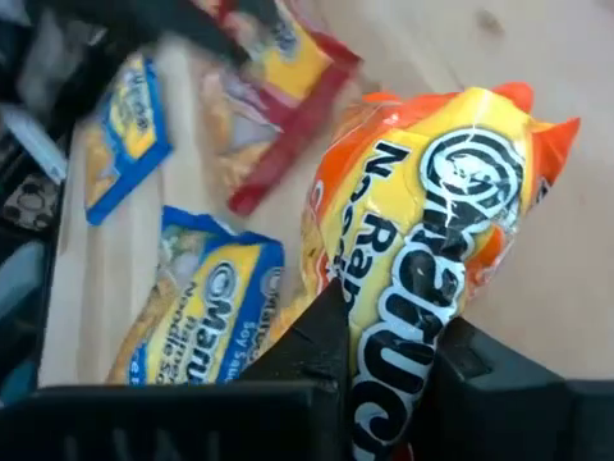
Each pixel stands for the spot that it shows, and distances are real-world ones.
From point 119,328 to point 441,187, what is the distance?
31.4cm

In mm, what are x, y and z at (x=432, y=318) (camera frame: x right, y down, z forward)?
(23, 16, 76)

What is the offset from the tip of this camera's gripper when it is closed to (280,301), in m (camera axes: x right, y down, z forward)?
(-0.033, 0.021, 0.124)

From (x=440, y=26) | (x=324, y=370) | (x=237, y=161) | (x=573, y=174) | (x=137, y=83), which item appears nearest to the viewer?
(x=324, y=370)

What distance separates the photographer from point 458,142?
0.287 feet

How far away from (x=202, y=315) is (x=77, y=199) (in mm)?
362

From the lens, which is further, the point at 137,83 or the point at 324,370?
the point at 137,83

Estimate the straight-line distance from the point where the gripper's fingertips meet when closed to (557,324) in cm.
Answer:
8.0

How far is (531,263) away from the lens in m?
0.155

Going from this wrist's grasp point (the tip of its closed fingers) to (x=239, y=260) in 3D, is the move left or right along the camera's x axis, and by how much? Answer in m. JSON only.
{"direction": "left", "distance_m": 0.052}

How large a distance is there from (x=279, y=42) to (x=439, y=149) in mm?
191

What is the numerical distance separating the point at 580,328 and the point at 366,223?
0.336 feet

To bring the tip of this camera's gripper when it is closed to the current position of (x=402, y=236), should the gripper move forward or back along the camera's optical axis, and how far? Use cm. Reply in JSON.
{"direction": "back", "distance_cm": 2.6}

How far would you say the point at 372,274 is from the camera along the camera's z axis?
3.23 inches

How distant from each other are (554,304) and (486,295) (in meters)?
0.025

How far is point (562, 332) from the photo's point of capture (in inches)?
5.55

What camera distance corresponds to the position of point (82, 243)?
43.9 centimetres

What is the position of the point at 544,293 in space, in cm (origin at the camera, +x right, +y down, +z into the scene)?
(8.8, 2.4, 14.9)

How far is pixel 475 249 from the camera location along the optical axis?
3.13 inches

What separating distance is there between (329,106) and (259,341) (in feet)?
0.440

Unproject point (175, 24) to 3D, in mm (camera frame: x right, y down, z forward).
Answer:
(-39, -62, 129)

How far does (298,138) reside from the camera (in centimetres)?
24.9

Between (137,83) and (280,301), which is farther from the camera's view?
(137,83)

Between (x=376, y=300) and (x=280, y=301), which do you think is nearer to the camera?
(x=376, y=300)

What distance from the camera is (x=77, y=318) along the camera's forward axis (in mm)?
386

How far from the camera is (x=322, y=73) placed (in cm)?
22.6

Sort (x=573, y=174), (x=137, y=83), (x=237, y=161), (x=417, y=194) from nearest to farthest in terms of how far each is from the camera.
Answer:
(x=417, y=194)
(x=573, y=174)
(x=237, y=161)
(x=137, y=83)
